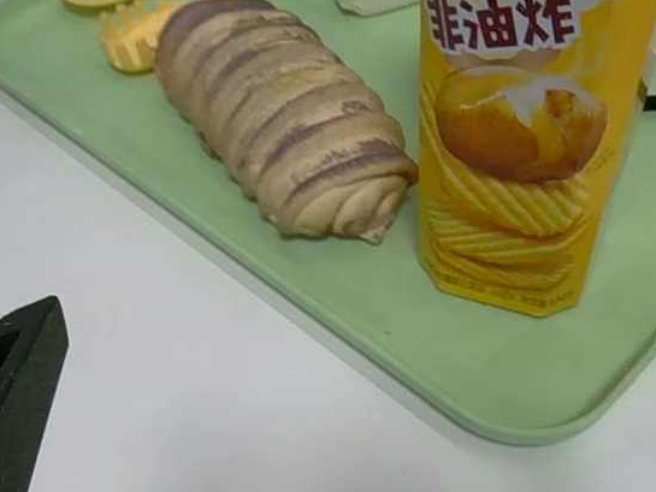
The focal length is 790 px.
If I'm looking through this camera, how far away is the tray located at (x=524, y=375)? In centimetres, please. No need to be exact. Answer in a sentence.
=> Along the camera's viewing axis, the tray located at (x=524, y=375) is 27 centimetres out.
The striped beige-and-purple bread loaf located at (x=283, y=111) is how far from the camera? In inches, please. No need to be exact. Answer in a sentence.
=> The z-distance from the camera to the striped beige-and-purple bread loaf located at (x=283, y=111) is 12 inches.
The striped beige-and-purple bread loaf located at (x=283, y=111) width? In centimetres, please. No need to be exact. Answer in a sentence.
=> The physical width of the striped beige-and-purple bread loaf located at (x=283, y=111) comes out to 6 centimetres.
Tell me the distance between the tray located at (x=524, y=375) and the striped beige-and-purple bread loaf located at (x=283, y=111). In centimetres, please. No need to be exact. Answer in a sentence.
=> The estimated distance from the striped beige-and-purple bread loaf located at (x=283, y=111) to the tray located at (x=524, y=375) is 13 centimetres.
